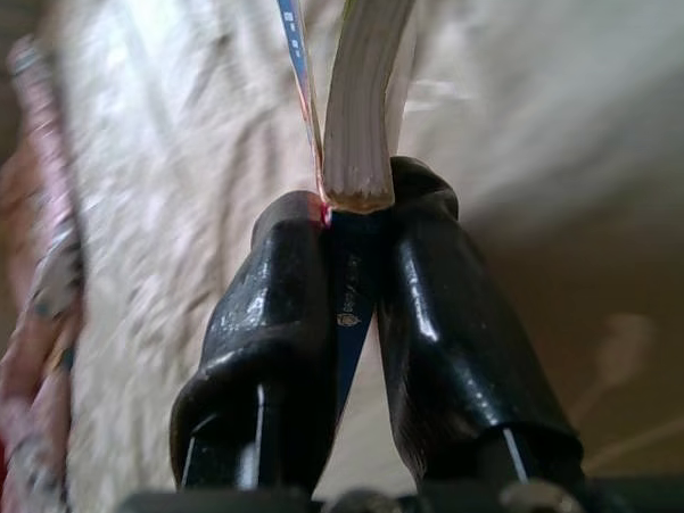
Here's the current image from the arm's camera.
Prompt: which is nearer, the surface at (77, 207) or the surface at (627, 503)
Use a full sentence.
Response: From the camera's viewpoint, the closer of the surface at (77, 207) and the surface at (627, 503) is the surface at (627, 503).

Prompt: Check which of the surface at (240, 223) and the surface at (90, 250) is farther from the camera. Use a full sentence.
Response: Of the surface at (240, 223) and the surface at (90, 250), the one with the larger depth is the surface at (90, 250).

Prompt: What distance is the surface at (209, 54) from the camera at? Use a full sentence.
Response: The z-distance from the camera to the surface at (209, 54) is 516 millimeters.

